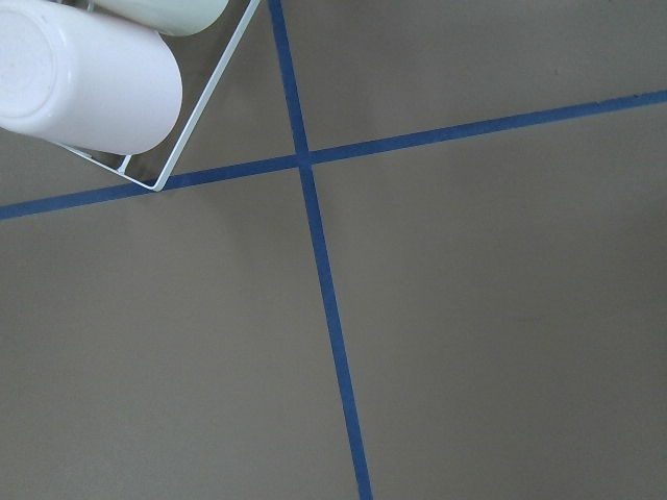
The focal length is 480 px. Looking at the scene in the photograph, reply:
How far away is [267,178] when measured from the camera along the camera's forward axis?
36.8cm

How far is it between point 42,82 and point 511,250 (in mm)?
321

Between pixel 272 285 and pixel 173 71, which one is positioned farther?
pixel 272 285

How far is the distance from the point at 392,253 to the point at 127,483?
10.52 inches

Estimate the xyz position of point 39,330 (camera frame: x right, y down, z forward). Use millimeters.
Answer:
(-221, 59, 363)

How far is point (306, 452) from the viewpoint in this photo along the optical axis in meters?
0.373

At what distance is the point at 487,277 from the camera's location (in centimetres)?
37.6

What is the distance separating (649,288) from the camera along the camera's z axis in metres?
0.382

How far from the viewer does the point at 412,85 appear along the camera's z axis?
0.372 m

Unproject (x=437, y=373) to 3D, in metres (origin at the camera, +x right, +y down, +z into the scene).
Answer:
(0.080, 0.094, 0.376)

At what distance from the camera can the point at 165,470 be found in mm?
368

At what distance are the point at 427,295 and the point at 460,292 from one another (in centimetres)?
2.5

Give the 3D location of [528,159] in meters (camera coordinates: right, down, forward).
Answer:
(0.151, -0.072, 0.376)

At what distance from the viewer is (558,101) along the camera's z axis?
37.6 centimetres

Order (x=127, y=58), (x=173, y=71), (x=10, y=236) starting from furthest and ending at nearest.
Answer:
(x=10, y=236), (x=173, y=71), (x=127, y=58)

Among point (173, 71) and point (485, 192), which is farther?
point (485, 192)

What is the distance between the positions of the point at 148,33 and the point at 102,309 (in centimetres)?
20.5

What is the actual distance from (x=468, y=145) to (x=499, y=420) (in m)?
0.215

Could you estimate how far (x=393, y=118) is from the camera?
0.371 metres

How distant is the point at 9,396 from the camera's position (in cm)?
36.3

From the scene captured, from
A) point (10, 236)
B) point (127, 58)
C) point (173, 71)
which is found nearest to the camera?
point (127, 58)

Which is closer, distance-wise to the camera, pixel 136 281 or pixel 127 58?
pixel 127 58

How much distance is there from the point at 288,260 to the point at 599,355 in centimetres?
25.6
